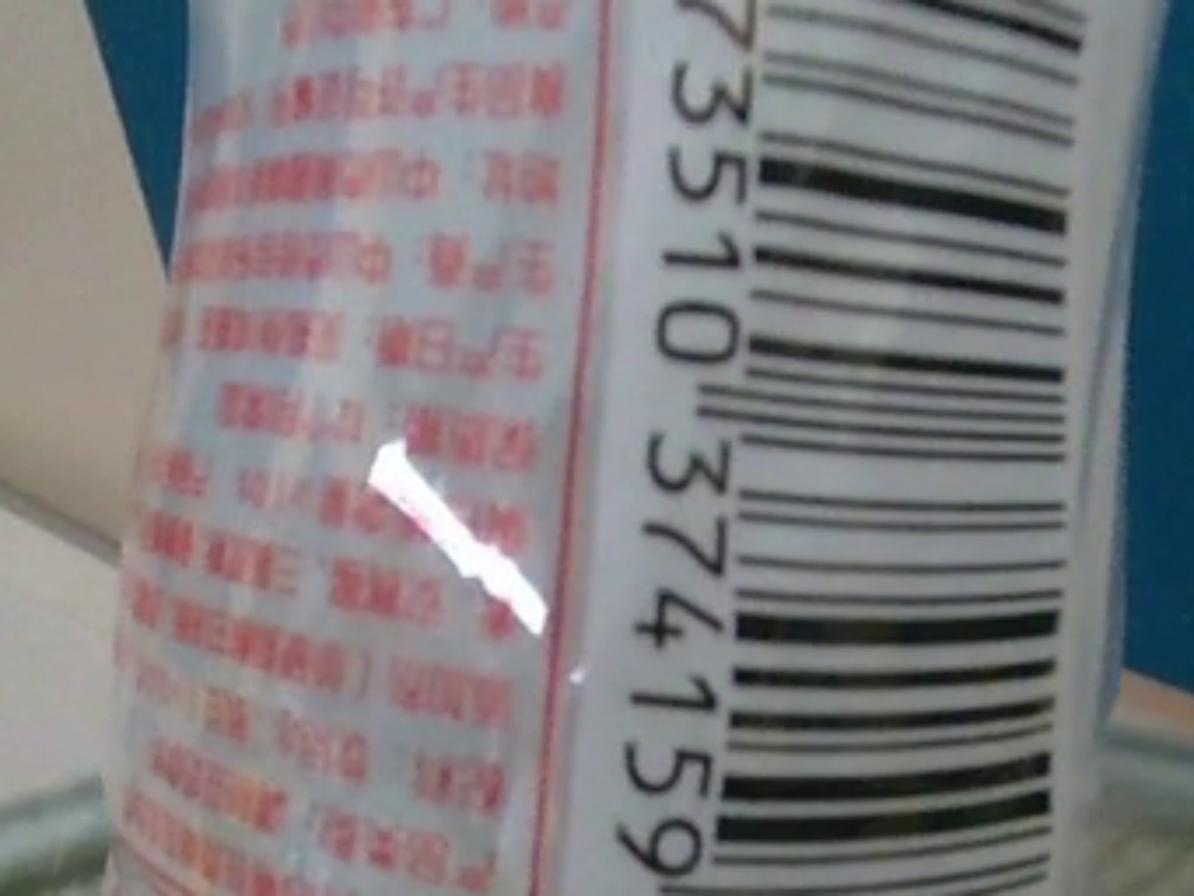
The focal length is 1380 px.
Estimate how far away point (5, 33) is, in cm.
43.8
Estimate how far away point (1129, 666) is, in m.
0.31
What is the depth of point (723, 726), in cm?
5.3
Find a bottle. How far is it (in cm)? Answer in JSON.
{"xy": [632, 519], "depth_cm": 5.3}
